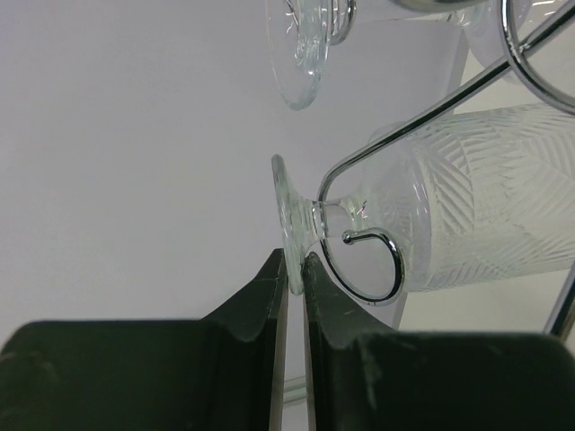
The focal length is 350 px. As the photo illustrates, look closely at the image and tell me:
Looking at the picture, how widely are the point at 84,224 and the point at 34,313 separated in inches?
5.48

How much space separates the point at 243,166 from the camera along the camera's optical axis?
17.76 inches

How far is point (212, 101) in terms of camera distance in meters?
0.41

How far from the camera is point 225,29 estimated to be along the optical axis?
37.9cm

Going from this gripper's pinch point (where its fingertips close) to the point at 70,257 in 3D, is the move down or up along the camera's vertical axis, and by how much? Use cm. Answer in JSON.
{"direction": "down", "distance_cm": 3.1}

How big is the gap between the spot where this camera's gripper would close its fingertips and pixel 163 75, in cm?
31.8

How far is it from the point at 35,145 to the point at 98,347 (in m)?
0.42

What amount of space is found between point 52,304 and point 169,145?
0.832 ft

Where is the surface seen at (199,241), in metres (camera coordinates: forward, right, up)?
(0.473, -0.124, -0.034)

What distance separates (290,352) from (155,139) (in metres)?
0.43

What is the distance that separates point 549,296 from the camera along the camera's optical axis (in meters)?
0.39

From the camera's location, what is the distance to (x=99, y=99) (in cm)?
36.5

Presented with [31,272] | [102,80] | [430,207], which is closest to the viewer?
[430,207]

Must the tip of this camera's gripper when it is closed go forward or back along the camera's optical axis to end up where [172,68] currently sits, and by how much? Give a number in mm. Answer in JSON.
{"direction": "forward", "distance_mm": 228}

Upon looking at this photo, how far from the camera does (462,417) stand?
0.03 meters

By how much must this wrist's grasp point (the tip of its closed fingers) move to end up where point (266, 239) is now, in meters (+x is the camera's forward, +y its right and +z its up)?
(0.358, -0.038, -0.014)

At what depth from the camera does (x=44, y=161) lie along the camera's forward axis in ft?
1.21

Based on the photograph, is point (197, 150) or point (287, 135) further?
point (287, 135)

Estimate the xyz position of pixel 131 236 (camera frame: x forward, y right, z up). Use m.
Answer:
(0.438, -0.201, -0.026)

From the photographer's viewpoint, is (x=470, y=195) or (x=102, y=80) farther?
(x=102, y=80)

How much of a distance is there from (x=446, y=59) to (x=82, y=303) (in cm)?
59.1

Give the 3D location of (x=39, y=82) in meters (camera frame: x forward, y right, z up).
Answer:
(0.341, -0.248, 0.132)

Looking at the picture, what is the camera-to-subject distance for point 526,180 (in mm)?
113

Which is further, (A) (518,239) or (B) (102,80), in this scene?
(B) (102,80)

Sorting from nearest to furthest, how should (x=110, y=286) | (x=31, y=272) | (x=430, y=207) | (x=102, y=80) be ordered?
(x=430, y=207) < (x=102, y=80) < (x=31, y=272) < (x=110, y=286)

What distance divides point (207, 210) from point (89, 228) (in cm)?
14.1

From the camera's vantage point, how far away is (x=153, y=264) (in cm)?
46.4
